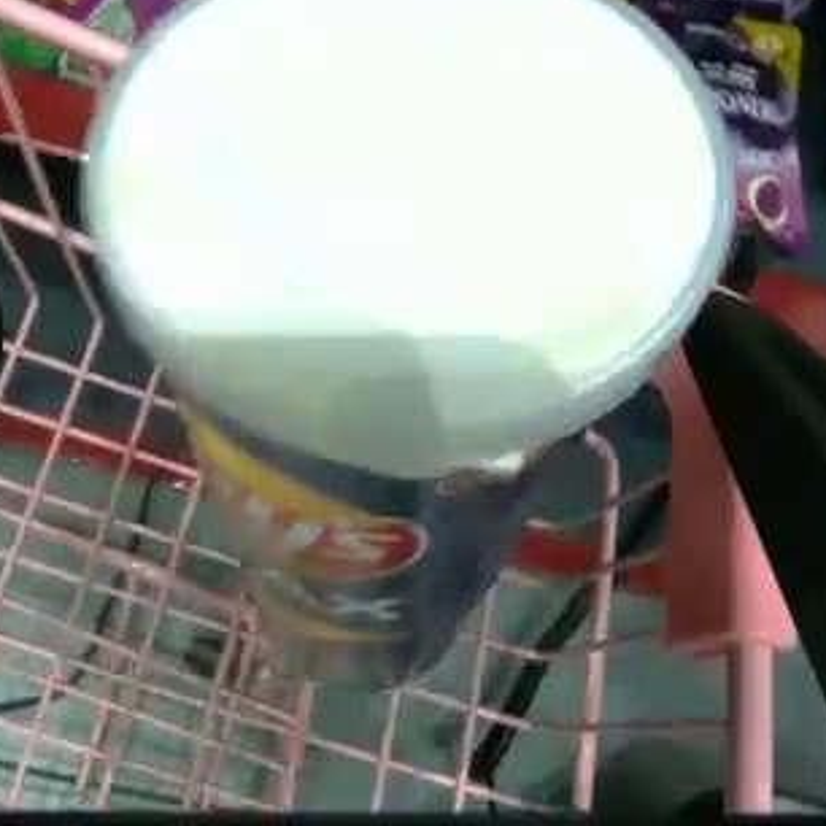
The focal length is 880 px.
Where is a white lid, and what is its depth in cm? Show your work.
Pixel: (411, 168)
Opposite edges: (113, 82), (690, 313)
Size in pixels = √((690 - 113)² + (313 - 82)²) = 622 px
Real size ≈ 6.6 cm
Distance = focal length × real size / size in pixels = 880 × 6.6 / 622 = 9.3 cm
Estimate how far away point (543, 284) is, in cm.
8.8
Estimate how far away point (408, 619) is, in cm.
14.4
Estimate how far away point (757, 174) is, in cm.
47.1
